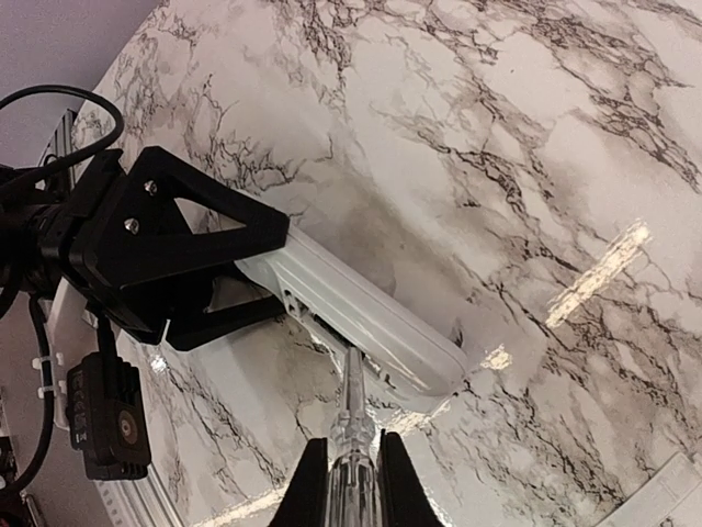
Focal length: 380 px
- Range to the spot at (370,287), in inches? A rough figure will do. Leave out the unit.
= 5
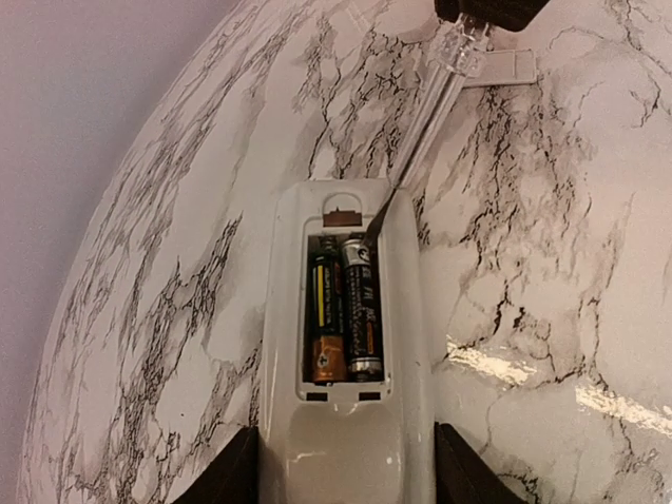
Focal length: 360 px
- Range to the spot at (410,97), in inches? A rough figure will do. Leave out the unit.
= 6
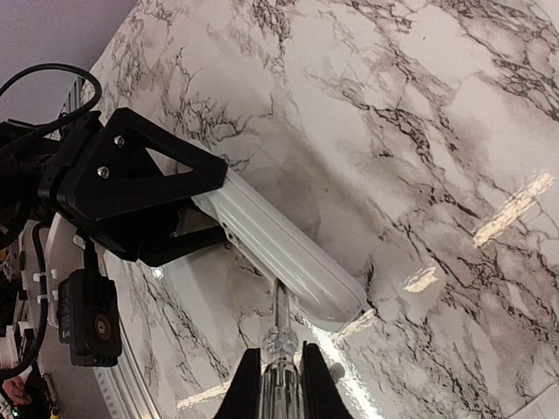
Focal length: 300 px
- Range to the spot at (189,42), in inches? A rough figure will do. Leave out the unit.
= 11
